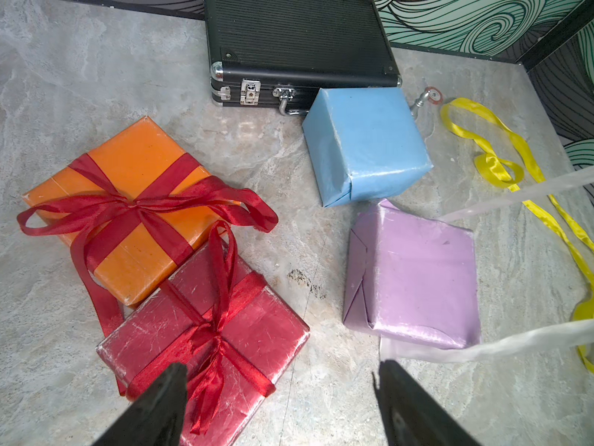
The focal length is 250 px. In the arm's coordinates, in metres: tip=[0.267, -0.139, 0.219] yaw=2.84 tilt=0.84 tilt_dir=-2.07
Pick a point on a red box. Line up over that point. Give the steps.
Red box: pixel (262, 328)
Spot straight below the gripper: (248, 344)
Error right in the image ≈ 0.013 m
Error up in the image ≈ 0.013 m
Image right, in the arm's axes = (cos(yaw), sin(yaw)) = (cos(2.84), sin(2.84)) = (-0.955, 0.297)
Image up, in the arm's axes = (-sin(yaw), cos(yaw)) = (-0.297, -0.955)
Move = error right × image right + error up × image up = 0.013 × (-0.955, 0.297) + 0.013 × (-0.297, -0.955) = (-0.016, -0.009) m
Target = tip + move = (0.267, -0.139) + (-0.016, -0.009) = (0.251, -0.148) m
Distance to move = √((-0.016)² + (-0.009)²) = 0.018 m
Lined up before the move (within 0.02 m)? 0.018 < 0.02, so yes
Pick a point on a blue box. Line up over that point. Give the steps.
Blue box: pixel (366, 146)
Spot straight below the gripper: (248, 344)
Error right in the image ≈ 0.138 m
Error up in the image ≈ 0.215 m
Image right, in the arm's axes = (cos(yaw), sin(yaw)) = (cos(2.84), sin(2.84)) = (-0.955, 0.297)
Image up, in the arm's axes = (-sin(yaw), cos(yaw)) = (-0.297, -0.955)
Move = error right × image right + error up × image up = 0.138 × (-0.955, 0.297) + 0.215 × (-0.297, -0.955) = (-0.196, -0.164) m
Target = tip + move = (0.267, -0.139) + (-0.196, -0.164) = (0.071, -0.303) m
Distance to move = √((-0.196)² + (-0.164)²) = 0.256 m
Lined up before the move (within 0.02 m)? 0.256 ≥ 0.02, so no
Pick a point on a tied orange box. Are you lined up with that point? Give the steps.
Tied orange box: pixel (136, 154)
Spot straight below the gripper: (248, 344)
Error right in the image ≈ -0.121 m
Error up in the image ≈ 0.167 m
Image right, in the arm's axes = (cos(yaw), sin(yaw)) = (cos(2.84), sin(2.84)) = (-0.955, 0.297)
Image up, in the arm's axes = (-sin(yaw), cos(yaw)) = (-0.297, -0.955)
Move = error right × image right + error up × image up = -0.121 × (-0.955, 0.297) + 0.167 × (-0.297, -0.955) = (0.066, -0.195) m
Target = tip + move = (0.267, -0.139) + (0.066, -0.195) = (0.333, -0.334) m
Distance to move = √(0.066² + (-0.195)²) = 0.206 m
Lined up (within 0.02 m)? 0.206 ≥ 0.02, so no
